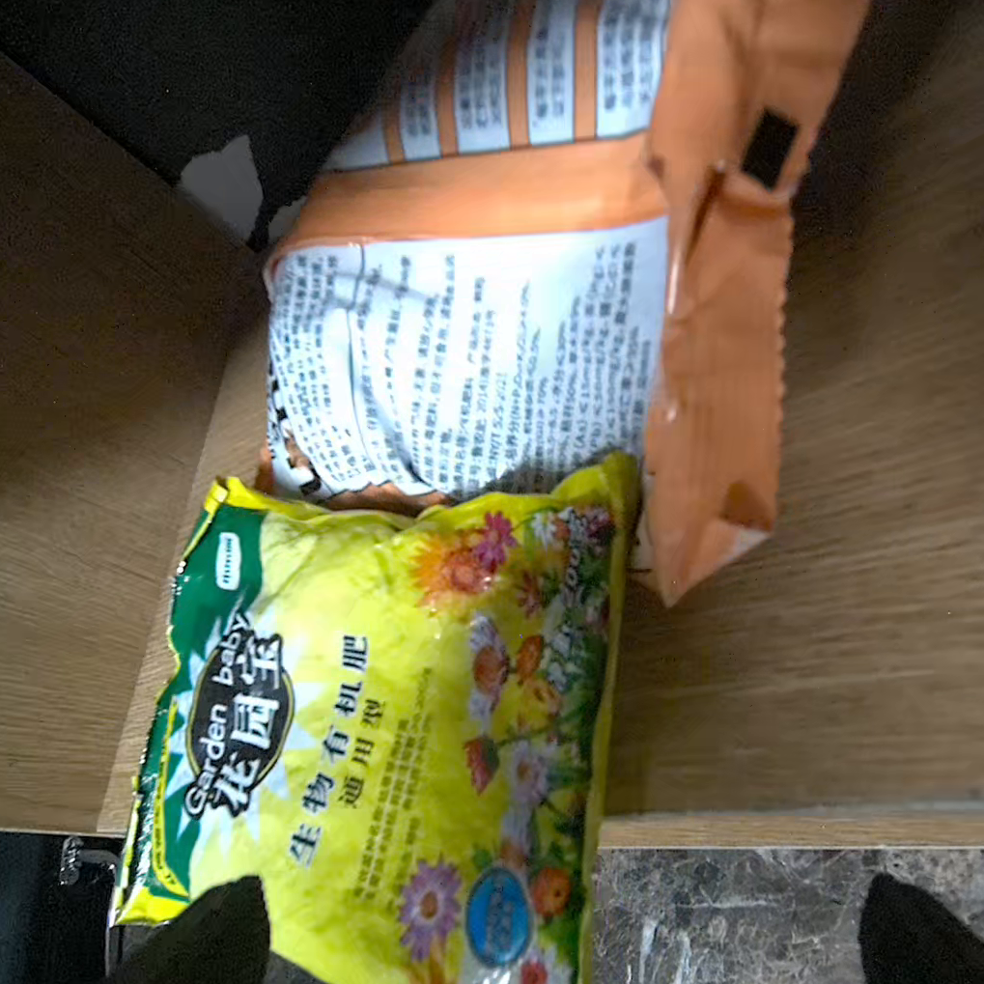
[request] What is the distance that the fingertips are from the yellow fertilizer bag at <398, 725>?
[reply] About 0.044 meters
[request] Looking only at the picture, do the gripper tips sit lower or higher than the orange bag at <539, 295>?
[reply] Lower
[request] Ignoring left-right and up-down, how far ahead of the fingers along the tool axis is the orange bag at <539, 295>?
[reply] About 0.073 meters
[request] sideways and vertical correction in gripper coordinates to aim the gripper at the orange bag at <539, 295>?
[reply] 0.004 meters to the left and 0.071 meters up
